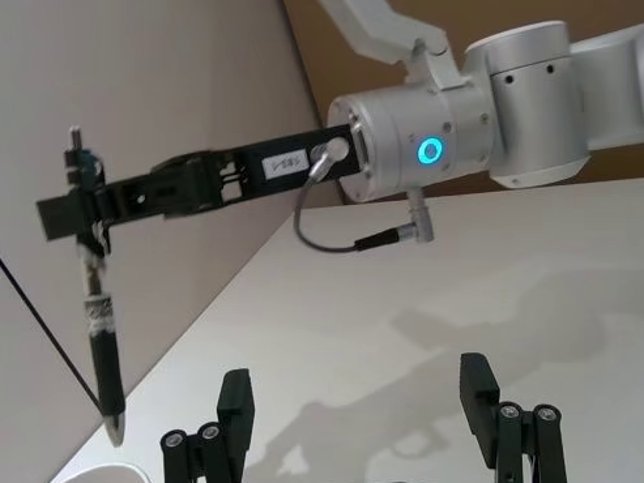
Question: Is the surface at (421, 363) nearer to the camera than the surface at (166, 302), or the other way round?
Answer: the surface at (421, 363)

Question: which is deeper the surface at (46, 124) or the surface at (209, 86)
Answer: the surface at (209, 86)

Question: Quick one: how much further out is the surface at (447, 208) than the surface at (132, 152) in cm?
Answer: 10.2 centimeters

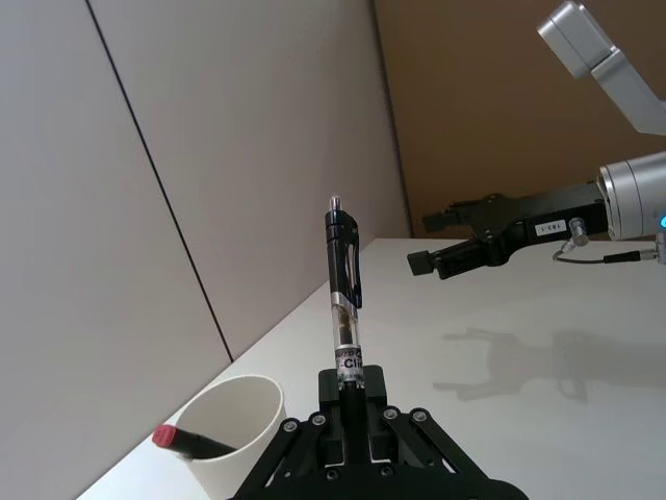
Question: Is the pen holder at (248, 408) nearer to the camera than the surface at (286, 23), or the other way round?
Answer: the pen holder at (248, 408)

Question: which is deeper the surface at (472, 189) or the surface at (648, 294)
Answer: the surface at (472, 189)

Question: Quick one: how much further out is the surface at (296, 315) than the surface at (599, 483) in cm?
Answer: 32.7 centimeters

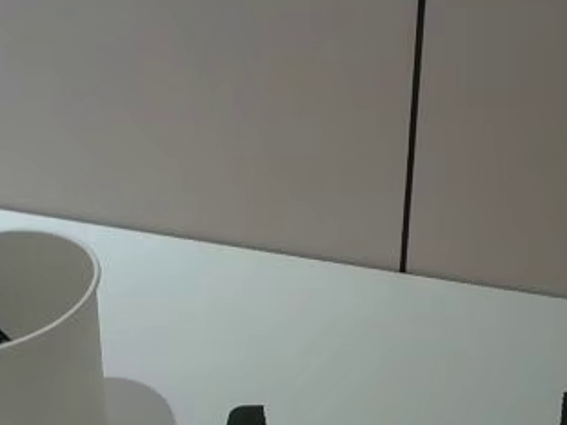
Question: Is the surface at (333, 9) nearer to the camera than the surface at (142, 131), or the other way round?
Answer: the surface at (333, 9)

